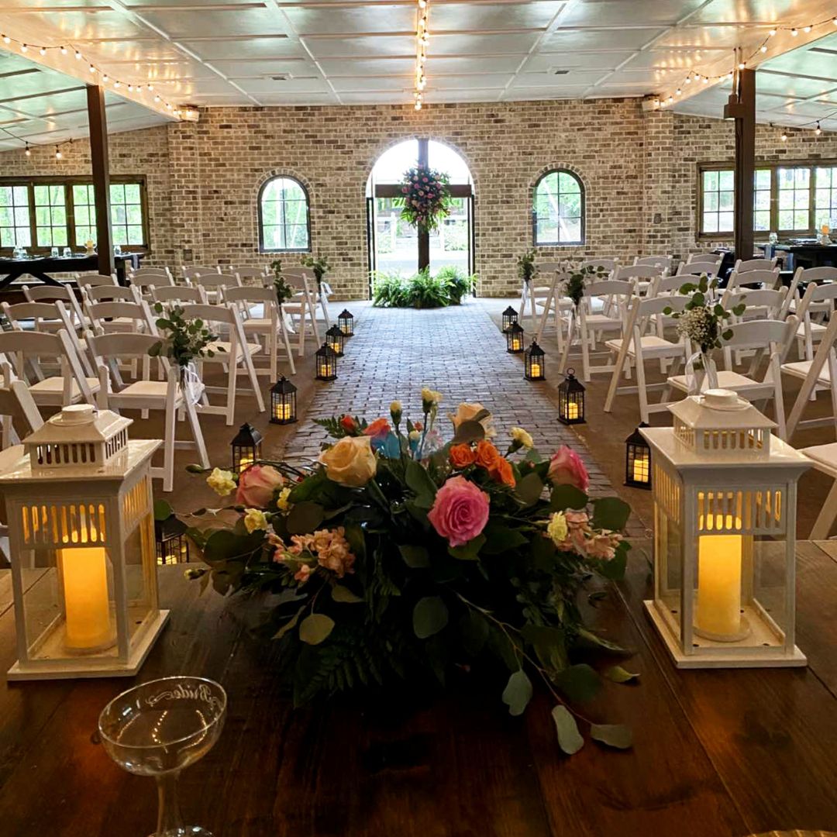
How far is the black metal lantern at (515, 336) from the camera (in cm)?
1019.5
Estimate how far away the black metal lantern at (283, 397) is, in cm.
680.1
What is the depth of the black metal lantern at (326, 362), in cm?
871.1
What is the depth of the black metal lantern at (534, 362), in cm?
848.4
